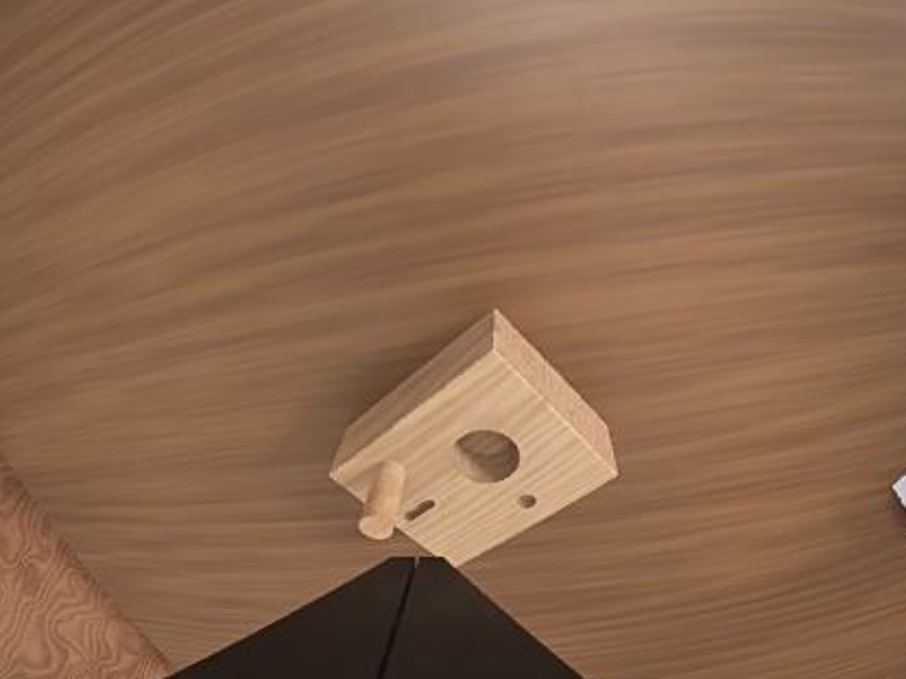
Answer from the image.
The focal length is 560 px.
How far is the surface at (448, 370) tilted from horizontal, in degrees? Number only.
89
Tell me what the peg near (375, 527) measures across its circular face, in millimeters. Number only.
10
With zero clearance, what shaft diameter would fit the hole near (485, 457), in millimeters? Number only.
22
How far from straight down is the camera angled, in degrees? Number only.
28
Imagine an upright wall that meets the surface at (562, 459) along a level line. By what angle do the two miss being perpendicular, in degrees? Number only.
0
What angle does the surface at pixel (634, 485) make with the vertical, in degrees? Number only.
90
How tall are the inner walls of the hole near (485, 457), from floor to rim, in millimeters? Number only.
15
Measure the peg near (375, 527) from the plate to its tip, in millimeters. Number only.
26
